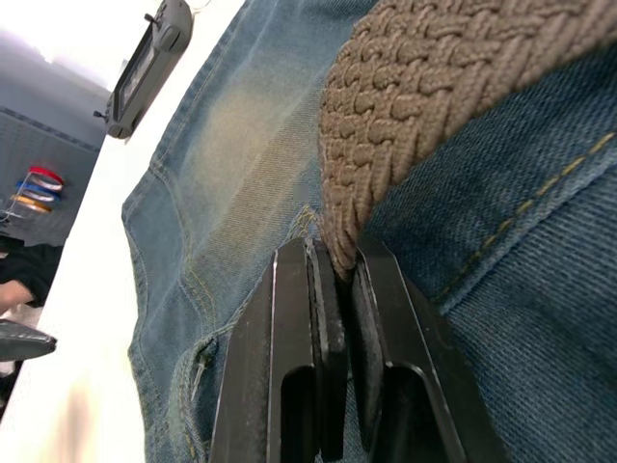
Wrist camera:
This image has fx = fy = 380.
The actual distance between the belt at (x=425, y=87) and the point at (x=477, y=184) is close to 3.4 cm.
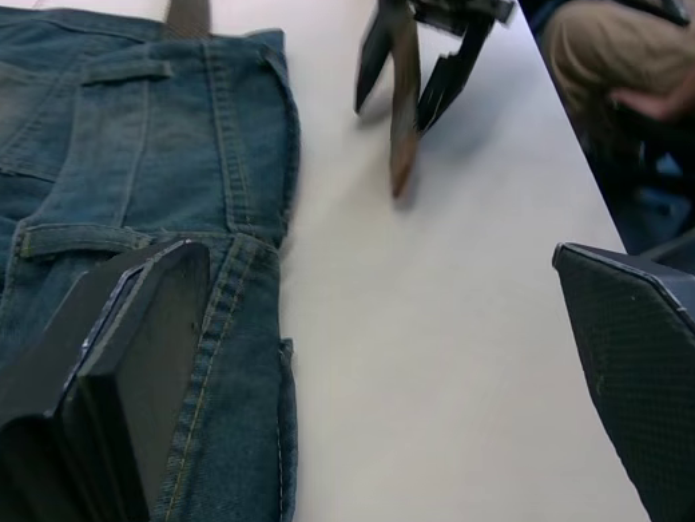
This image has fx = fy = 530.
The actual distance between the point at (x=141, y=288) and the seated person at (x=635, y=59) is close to 107.2 cm.
